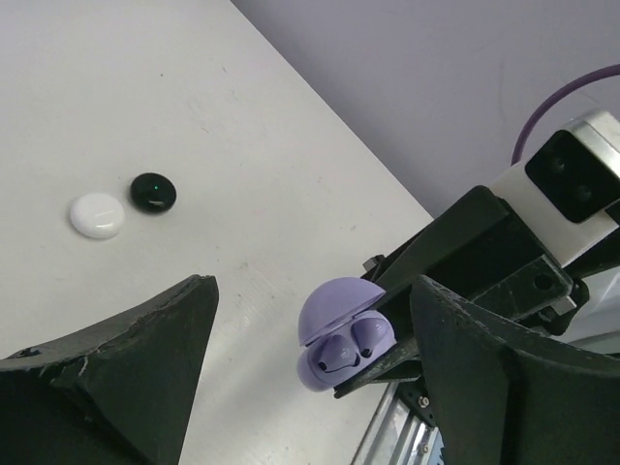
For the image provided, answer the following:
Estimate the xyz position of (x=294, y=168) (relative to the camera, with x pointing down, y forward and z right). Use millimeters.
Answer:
(-106, 590, -25)

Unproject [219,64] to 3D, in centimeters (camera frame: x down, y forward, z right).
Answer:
(-28.0, 61.6, -14.8)

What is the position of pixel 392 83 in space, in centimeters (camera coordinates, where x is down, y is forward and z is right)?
(-28.1, 69.7, 15.2)

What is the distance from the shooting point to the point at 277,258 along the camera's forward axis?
0.487 meters

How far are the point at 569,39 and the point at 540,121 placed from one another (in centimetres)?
11.8

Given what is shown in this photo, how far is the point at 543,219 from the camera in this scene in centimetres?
19.8

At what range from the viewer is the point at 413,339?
182 millimetres

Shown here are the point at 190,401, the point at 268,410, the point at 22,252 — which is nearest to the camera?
the point at 190,401

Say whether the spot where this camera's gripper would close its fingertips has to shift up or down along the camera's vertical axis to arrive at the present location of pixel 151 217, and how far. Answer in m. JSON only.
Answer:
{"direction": "up", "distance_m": 0.039}

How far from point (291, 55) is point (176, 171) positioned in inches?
16.62

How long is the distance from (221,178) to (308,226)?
13.7 cm

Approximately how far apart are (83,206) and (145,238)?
66mm

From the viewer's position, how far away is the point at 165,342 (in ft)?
0.332

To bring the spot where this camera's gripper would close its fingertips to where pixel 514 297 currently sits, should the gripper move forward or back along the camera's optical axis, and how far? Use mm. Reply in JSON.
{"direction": "forward", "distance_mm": 36}

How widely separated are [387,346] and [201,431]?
0.813 ft

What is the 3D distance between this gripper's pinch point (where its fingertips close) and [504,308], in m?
0.104

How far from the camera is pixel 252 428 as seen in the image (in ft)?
1.207

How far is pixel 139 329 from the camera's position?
89 mm

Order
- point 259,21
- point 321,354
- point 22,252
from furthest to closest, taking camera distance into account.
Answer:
1. point 259,21
2. point 22,252
3. point 321,354

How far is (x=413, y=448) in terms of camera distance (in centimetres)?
46.0

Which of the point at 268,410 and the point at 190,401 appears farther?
the point at 268,410

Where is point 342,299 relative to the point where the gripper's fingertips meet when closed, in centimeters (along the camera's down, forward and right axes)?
(0.9, 1.4, 1.4)

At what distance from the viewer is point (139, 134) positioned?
1.521ft

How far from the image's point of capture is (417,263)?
0.198m

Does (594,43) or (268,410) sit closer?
(268,410)

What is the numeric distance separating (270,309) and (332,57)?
0.522 m

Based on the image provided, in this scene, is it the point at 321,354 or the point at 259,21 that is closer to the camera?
the point at 321,354
